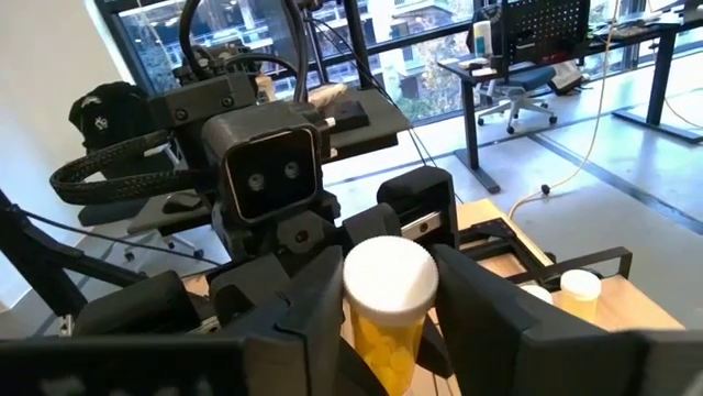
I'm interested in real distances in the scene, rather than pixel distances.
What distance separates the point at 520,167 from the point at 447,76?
1.438 metres

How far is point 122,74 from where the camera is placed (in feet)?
10.099

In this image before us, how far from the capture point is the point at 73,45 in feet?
9.024

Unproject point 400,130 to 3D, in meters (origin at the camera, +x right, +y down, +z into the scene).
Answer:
(0.107, -0.174, 0.911)

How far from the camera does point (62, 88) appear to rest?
2734 millimetres

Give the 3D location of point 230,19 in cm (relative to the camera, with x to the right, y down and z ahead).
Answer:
(-115.5, -160.8, 316.9)

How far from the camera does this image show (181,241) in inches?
98.78

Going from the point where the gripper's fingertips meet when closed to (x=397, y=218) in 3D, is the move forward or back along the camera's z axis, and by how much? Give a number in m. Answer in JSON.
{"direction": "forward", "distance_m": 0.061}

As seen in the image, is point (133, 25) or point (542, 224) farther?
point (133, 25)

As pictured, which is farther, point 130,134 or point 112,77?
point 112,77

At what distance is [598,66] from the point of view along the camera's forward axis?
3425 millimetres

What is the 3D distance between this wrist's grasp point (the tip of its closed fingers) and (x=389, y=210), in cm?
6.3

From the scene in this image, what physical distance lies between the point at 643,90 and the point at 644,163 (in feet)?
4.393

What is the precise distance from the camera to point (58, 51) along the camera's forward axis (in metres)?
2.686

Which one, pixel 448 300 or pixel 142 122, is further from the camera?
pixel 142 122

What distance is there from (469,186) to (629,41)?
1.213 metres

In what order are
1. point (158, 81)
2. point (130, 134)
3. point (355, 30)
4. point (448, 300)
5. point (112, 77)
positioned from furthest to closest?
point (158, 81) → point (112, 77) → point (130, 134) → point (355, 30) → point (448, 300)

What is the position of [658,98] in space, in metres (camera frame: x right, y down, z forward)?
(2.154, -0.715, 2.522)

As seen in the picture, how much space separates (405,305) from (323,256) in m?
0.025

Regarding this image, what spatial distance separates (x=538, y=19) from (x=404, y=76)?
1.770m

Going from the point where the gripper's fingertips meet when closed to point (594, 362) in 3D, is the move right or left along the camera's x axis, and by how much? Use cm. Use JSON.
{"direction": "right", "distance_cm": 1.8}

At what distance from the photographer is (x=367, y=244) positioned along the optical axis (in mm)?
104

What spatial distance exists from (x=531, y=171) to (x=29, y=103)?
3.656 metres

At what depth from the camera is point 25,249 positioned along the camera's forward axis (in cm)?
49.9

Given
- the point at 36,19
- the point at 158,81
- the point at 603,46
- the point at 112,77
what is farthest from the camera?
the point at 158,81

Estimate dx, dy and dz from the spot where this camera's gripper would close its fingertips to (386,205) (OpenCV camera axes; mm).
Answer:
(3, -15, 65)

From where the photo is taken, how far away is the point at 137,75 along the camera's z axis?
10.310 ft
